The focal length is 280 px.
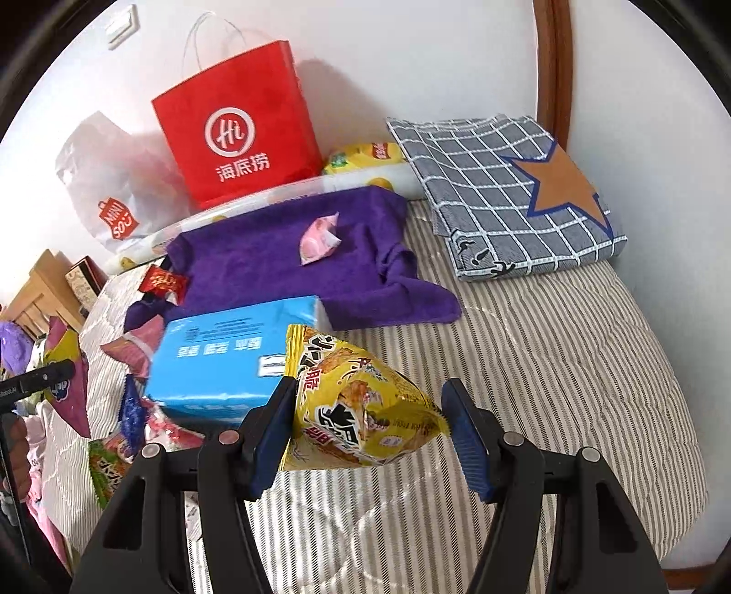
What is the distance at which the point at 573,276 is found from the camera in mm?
263

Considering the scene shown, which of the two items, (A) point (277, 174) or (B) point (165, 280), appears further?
(A) point (277, 174)

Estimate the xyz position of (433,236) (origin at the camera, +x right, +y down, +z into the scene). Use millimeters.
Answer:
(77, -91, 330)

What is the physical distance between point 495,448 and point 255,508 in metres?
0.184

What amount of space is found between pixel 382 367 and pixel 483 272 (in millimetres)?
183

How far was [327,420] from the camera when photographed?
3.57 inches

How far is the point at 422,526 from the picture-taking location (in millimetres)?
144

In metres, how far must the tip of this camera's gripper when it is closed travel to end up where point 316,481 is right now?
0.103

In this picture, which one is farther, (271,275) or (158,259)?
(158,259)

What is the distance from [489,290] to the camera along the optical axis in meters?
0.262

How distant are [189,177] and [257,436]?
0.480 m

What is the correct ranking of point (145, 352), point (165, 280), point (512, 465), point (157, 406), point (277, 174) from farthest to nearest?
point (277, 174) → point (165, 280) → point (145, 352) → point (157, 406) → point (512, 465)

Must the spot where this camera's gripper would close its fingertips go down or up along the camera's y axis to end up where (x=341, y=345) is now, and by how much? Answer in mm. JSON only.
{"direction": "up", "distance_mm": 22}

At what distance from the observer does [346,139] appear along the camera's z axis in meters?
0.455

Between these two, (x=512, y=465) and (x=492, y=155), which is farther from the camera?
(x=492, y=155)

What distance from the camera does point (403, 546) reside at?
0.445 ft

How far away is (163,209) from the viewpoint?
1.254 feet

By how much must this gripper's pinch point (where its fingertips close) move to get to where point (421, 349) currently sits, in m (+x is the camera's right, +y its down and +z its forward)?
(0.041, -0.004, 0.103)

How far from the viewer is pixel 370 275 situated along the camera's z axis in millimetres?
283

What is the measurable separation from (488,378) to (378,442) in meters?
0.146

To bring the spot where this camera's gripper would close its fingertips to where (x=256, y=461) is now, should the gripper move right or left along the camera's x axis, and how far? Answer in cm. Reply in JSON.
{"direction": "left", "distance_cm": 3.3}

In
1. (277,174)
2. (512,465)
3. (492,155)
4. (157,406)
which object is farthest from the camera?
(277,174)

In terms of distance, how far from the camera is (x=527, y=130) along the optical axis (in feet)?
1.103

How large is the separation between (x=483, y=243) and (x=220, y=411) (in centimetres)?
27.0

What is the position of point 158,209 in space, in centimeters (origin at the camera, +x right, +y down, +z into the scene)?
(-38.2, -18.3, 37.4)

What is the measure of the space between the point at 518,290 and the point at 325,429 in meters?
0.243

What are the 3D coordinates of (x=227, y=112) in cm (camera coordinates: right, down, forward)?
(-20.8, -28.7, 29.2)
